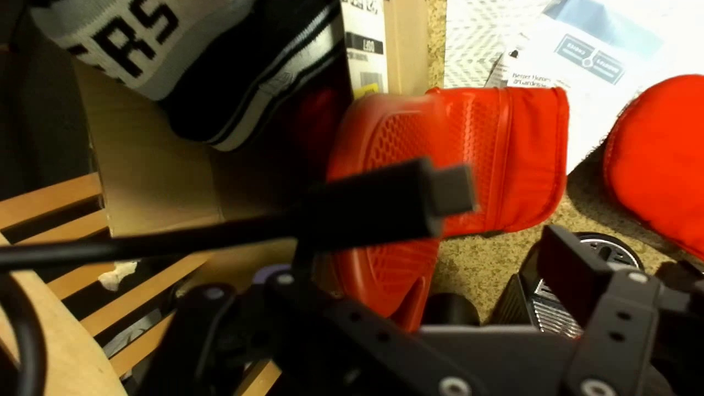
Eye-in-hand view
**Question:** What's the depth to the point at (562,191)?
**Answer:** About 36.6cm.

**Question:** For this image, determine the depth of the printed package seen at (589,60).
**Answer:** About 35.7cm.

**Question:** Work out which of the point at (49,26) and the open cardboard box seen at (154,192) is closer to the camera.
**Answer:** The point at (49,26).

**Question:** Who is nearer to the camera, the point at (474,81) or the red mitt seen at (395,142)?
**Answer:** The red mitt seen at (395,142).

**Question:** Which sits closer to the camera, the point at (394,127) or the point at (130,339), in this frame?
**Answer:** The point at (394,127).

**Question:** How far off is the point at (187,206) from whoever took this picture?
**Answer:** About 30.8cm.

**Question:** Estimate the distance between the camera and the point at (587,334).
**Answer:** About 8.6cm.

